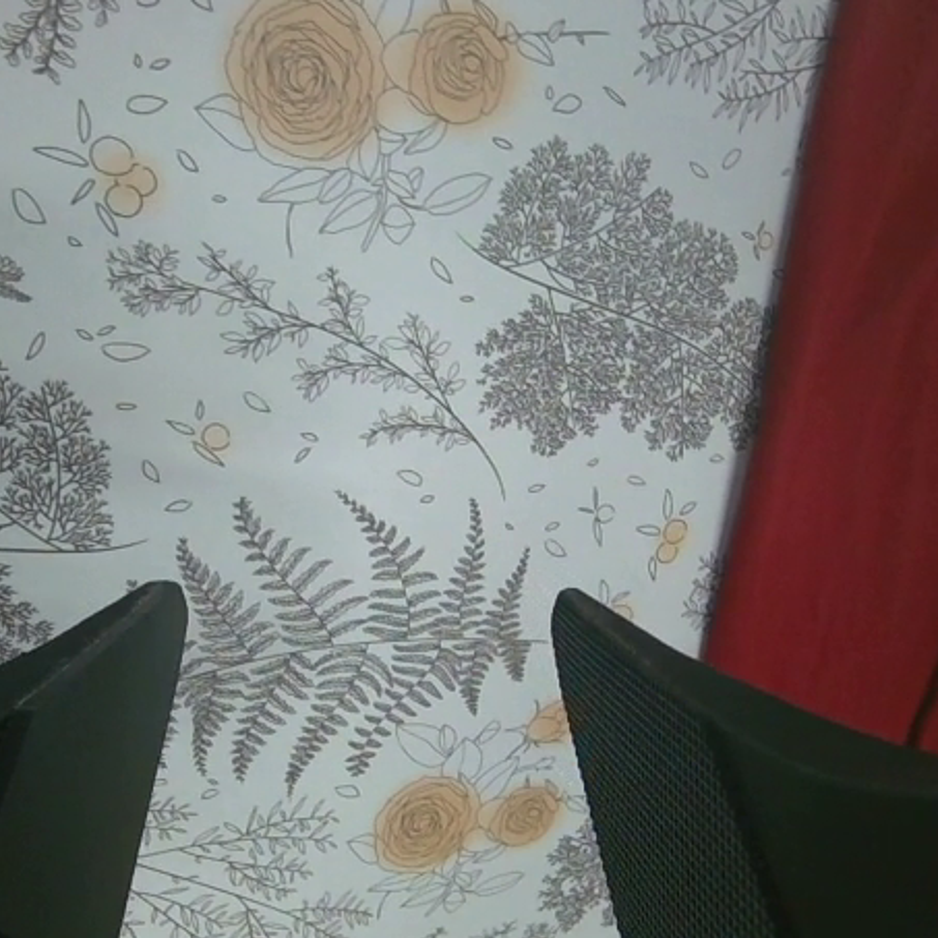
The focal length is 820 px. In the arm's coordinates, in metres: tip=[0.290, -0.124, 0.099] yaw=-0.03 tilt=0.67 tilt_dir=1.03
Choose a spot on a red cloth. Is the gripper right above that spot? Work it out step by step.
Red cloth: at (916, 264)
Going straight down, the gripper lands at: (254, 484)
Error right in the image: about 0.219 m
Error up in the image: about 0.060 m
Image right, in the arm's axes = (cos(yaw), sin(yaw)) = (cos(-0.03), sin(-0.03)) = (1.000, -0.030)
Image up, in the arm's axes = (-sin(yaw), cos(yaw)) = (0.030, 1.000)
Move = error right * image right + error up * image up = 0.219 * (1.000, -0.030) + 0.060 * (0.030, 1.000) = (0.221, 0.053) m
Target = tip + move = (0.290, -0.124) + (0.221, 0.053) = (0.511, -0.071) m
Length of the move = sqrt(0.221^2 + 0.053^2) = 0.227 m
Lined up (within 0.02 m)? 0.227 >= 0.02, so no
